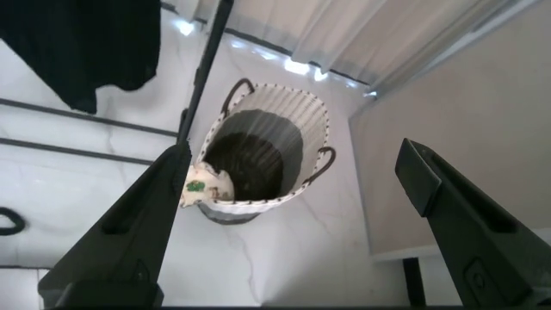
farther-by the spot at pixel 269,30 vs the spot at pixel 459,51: 1 ft
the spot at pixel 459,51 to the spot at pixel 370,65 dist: 2 ft
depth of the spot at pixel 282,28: 5 ft
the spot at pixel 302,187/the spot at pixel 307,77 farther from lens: the spot at pixel 307,77
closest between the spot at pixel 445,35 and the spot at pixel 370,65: the spot at pixel 445,35
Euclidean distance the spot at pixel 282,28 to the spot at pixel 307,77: 1 ft
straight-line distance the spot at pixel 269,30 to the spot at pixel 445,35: 3 ft
